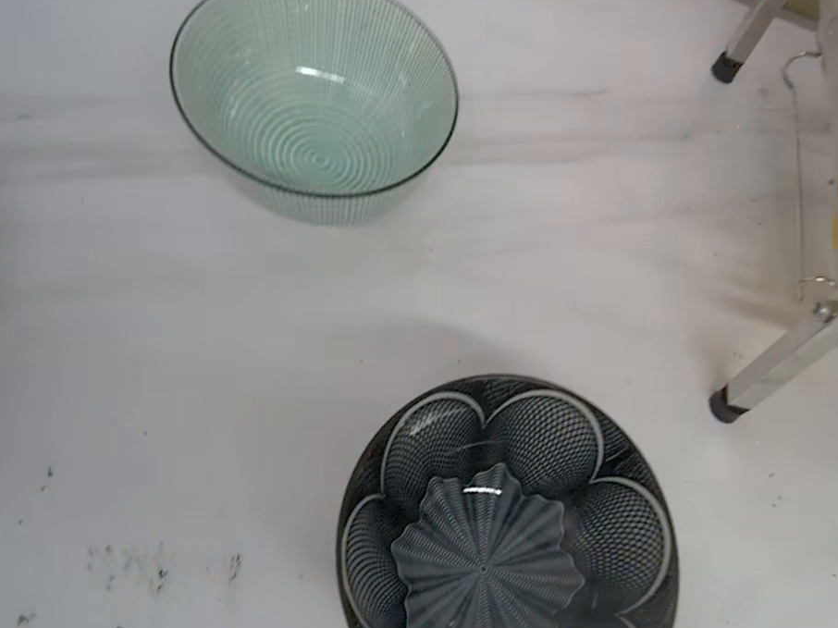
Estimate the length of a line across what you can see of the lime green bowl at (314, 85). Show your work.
True size ≈ 10.4 cm
Edges: (226, 164), (406, 9)
Size in the image = sqrt((406 - 226)^2 + (164 - 9)^2) = 238 px
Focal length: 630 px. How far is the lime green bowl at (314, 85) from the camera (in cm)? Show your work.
Depth = focal length * true size / size in the image = 630 * 10.4 / 238 = 27.5 cm
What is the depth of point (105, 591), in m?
0.22
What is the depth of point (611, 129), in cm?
36.8
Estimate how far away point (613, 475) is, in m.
0.24
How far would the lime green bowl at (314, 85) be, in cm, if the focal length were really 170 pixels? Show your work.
Depth = focal length * true size / size in the image = 170 * 10.4 / 238 = 7.4 cm
